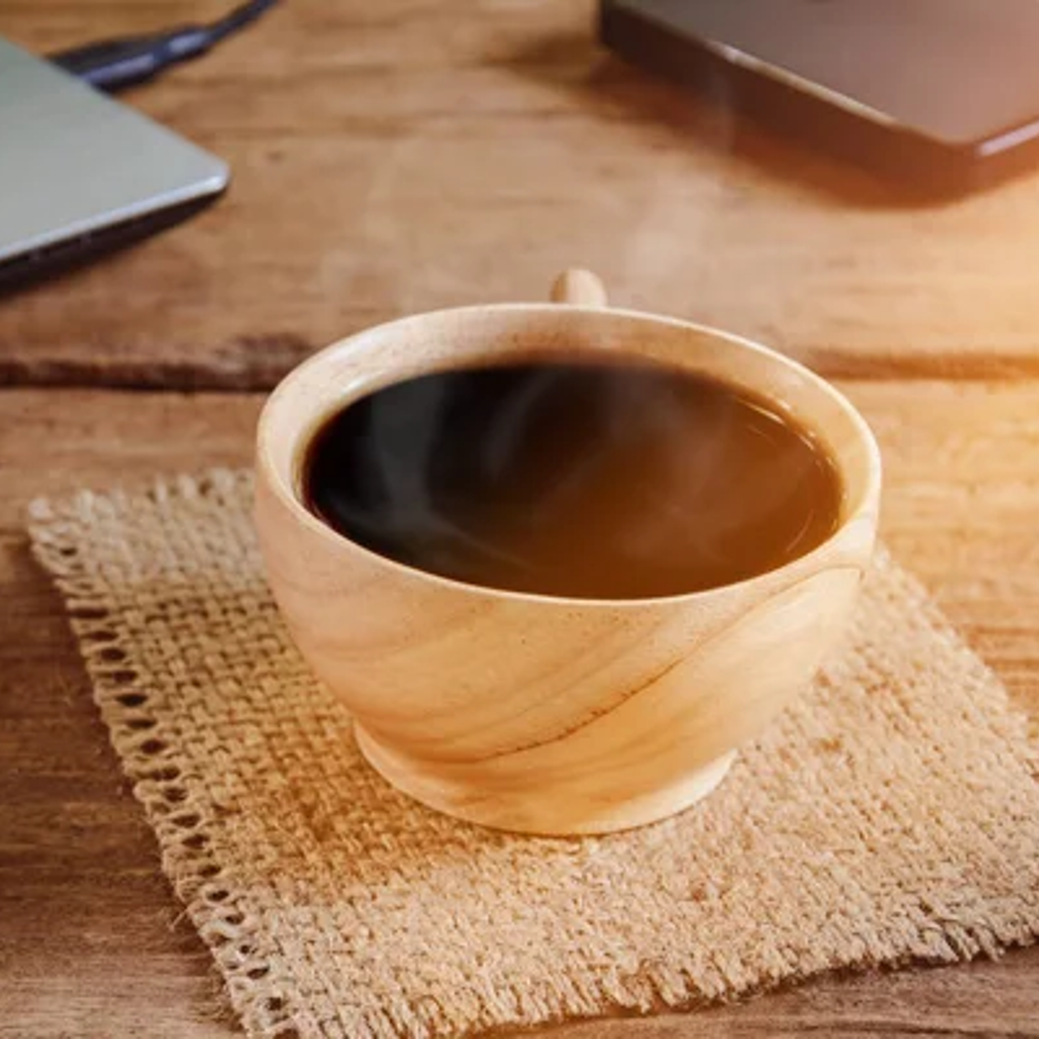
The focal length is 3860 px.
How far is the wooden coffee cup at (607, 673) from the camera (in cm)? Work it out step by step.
Edge pixels: (253, 520), (879, 520)
Actual size ≈ 9.5 cm
Apparent size = 879 − 253 = 626 px
Depth = focal length × actual size / apparent size = 3860 × 9.5 / 626 = 58.6 cm
